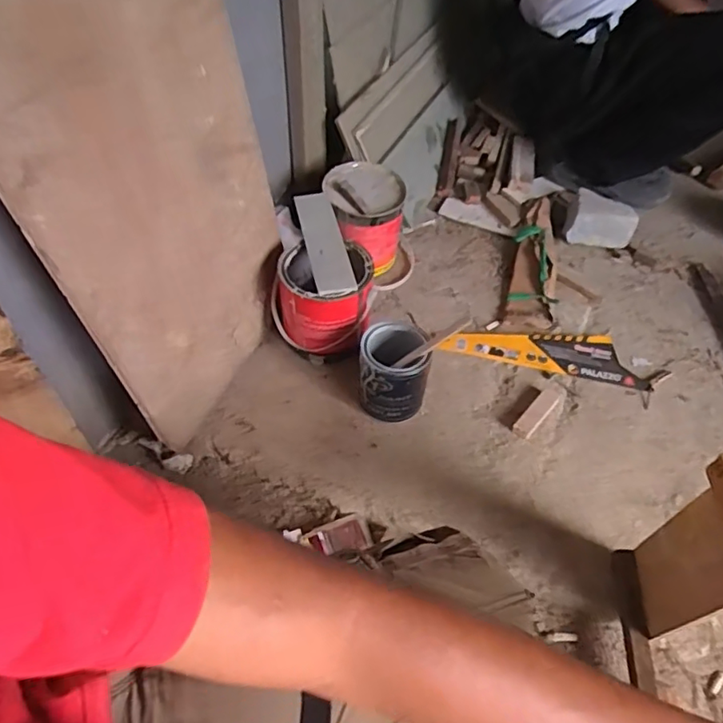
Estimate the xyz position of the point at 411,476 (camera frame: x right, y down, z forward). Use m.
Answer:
(0.075, 0.172, 0.855)

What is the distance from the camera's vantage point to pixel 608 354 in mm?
1007

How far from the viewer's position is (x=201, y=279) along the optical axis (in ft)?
2.682

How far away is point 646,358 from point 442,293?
382mm

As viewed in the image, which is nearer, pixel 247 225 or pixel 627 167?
pixel 247 225

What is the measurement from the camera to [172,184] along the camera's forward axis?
0.720 metres

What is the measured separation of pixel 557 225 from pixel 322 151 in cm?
51.8

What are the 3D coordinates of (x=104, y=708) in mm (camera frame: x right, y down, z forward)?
(-183, 247, 406)

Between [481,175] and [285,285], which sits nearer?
[285,285]

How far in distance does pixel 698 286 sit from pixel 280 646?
1143 millimetres

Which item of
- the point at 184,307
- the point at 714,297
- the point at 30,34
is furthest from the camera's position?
the point at 714,297

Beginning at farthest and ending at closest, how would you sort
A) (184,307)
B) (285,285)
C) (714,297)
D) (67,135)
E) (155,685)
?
(714,297), (285,285), (184,307), (67,135), (155,685)

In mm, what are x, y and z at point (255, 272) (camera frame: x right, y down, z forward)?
(-171, -144, 922)

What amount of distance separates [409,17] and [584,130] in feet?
1.537

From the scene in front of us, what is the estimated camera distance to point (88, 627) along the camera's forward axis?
0.758 ft

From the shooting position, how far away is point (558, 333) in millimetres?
1027

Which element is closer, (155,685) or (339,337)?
(155,685)

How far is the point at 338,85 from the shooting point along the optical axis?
3.675 feet

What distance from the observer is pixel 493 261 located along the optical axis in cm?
116.8

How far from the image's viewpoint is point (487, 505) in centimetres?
82.8

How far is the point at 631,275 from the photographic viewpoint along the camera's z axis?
45.44 inches

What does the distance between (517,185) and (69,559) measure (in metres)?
1.231

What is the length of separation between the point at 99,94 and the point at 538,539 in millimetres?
757
